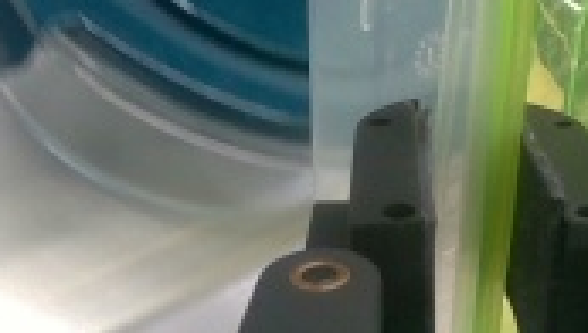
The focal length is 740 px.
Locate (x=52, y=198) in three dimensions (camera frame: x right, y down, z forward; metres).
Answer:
(-0.127, 0.018, 0.423)

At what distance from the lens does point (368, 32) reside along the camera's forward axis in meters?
0.145

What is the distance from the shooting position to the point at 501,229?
0.098 metres

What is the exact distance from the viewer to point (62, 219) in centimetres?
41.8

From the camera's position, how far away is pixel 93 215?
1.399ft

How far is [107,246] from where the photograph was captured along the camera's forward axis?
1.375 ft

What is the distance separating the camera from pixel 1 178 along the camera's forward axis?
418 mm

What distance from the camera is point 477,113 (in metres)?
0.094

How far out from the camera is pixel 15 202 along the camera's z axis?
1.355 ft

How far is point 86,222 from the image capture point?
423 mm

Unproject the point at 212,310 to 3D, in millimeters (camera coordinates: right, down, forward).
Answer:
(-44, 81, 425)
